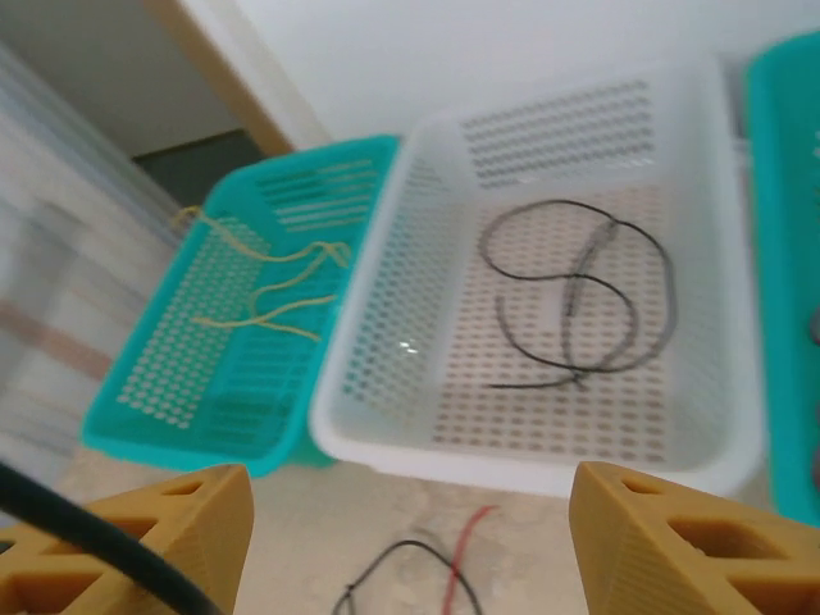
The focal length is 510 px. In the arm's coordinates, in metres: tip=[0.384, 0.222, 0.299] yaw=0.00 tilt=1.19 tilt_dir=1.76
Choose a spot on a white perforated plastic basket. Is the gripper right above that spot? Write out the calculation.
White perforated plastic basket: at (372, 320)
Where the gripper would land: below the picture
Gap right in the picture ≈ -0.125 m
Gap up in the picture ≈ 0.209 m
Picture right, in the arm's axes = (cos(yaw), sin(yaw)) = (cos(0.00), sin(0.00)) = (1.000, 0.000)
Picture up, in the arm's axes = (-sin(yaw), cos(yaw)) = (0.000, 1.000)
Move = gap right × picture right + gap up × picture up = -0.125 × (1.000, 0.000) + 0.209 × (0.000, 1.000) = (-0.125, 0.209) m
Target = tip + move = (0.384, 0.222) + (-0.125, 0.209) = (0.259, 0.431) m
Distance to move = √((-0.125)² + 0.209²) = 0.244 m
Lined up (within 0.02 m)? 0.244 ≥ 0.02, so no
